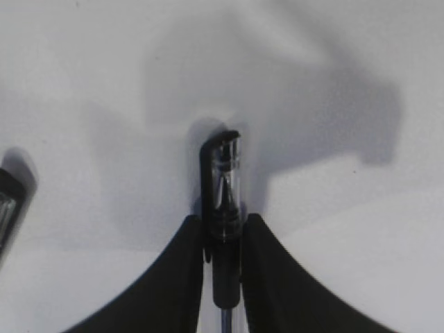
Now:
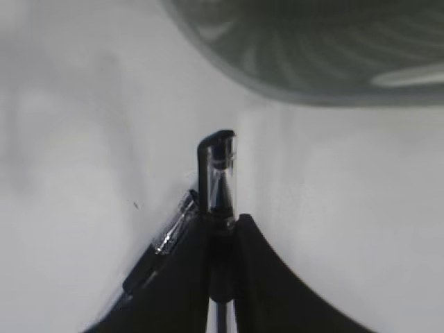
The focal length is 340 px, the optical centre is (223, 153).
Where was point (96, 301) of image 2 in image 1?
out of view
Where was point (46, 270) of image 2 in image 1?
out of view
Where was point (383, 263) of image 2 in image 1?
[309, 242]
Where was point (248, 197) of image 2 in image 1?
[93, 170]
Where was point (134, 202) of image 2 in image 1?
out of view
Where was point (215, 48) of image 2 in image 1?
out of view
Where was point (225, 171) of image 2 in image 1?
moved
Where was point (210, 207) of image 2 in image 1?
moved
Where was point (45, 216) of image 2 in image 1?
out of view
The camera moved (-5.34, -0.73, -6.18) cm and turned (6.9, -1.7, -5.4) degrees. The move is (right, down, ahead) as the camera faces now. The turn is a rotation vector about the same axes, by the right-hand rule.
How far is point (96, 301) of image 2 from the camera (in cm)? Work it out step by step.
In image 1: out of view, so can't triangulate
Depth by eye ≈ 20.0 cm
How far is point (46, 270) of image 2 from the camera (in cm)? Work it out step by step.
In image 1: out of view, so can't triangulate
Depth by eye ≈ 19.5 cm
